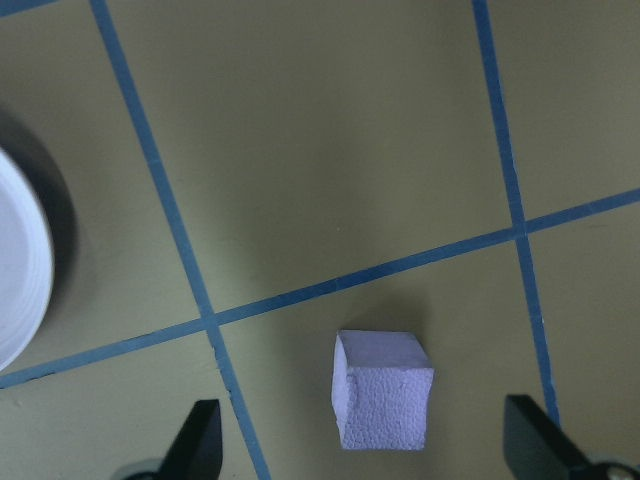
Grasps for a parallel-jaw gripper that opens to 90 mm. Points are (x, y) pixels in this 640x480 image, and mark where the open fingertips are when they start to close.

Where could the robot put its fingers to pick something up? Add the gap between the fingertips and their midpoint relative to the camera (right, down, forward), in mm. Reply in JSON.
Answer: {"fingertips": [[323, 363], [439, 364]], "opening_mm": 81, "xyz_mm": [39, 88, 322]}

